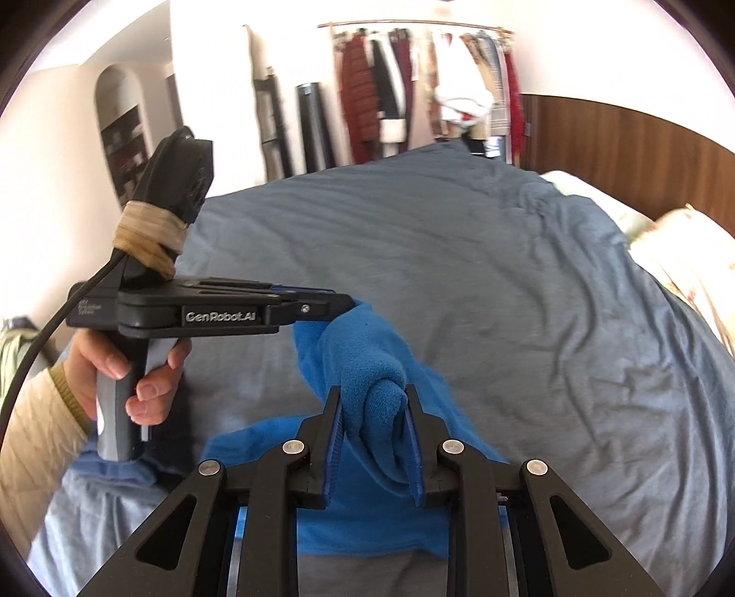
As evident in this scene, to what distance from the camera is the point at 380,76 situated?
0.94 m

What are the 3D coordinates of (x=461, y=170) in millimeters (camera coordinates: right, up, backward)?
(345, 556, -950)

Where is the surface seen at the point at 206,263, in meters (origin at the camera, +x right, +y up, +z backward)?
(-0.420, 0.131, -0.625)

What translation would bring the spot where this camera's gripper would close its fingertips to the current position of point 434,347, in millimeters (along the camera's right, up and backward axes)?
(78, -4, -224)

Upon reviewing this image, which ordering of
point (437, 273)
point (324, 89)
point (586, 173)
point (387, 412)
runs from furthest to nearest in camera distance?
point (324, 89)
point (586, 173)
point (437, 273)
point (387, 412)

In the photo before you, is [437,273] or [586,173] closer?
[437,273]

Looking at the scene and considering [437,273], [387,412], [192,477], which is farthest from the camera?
[437,273]

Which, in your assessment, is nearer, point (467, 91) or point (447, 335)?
point (447, 335)

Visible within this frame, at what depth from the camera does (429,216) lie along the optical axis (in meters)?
0.68

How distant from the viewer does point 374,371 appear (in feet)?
0.39

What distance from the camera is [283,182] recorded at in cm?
115.2

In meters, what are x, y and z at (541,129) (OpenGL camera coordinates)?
(0.856, 0.938, -1.009)

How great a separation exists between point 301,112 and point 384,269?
1.39 meters

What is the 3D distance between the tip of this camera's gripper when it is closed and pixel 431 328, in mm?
261

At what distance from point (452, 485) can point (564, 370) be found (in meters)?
0.32

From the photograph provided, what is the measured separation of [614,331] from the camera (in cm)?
31.9

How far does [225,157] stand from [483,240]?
1701 mm

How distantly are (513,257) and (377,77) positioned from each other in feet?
3.58

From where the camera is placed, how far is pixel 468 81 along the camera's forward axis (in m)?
0.89

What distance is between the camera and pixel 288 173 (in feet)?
5.13

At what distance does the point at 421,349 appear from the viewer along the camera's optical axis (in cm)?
35.2

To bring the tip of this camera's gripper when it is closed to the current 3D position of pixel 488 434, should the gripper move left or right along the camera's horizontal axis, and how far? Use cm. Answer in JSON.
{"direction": "right", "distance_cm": 11.7}

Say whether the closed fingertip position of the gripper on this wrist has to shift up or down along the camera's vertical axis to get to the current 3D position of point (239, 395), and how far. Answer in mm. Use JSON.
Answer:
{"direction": "down", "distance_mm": 64}

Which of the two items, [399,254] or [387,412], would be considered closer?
[387,412]

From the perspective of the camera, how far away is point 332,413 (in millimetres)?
97

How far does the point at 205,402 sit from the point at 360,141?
1322 mm

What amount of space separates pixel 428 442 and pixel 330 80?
175.3 centimetres
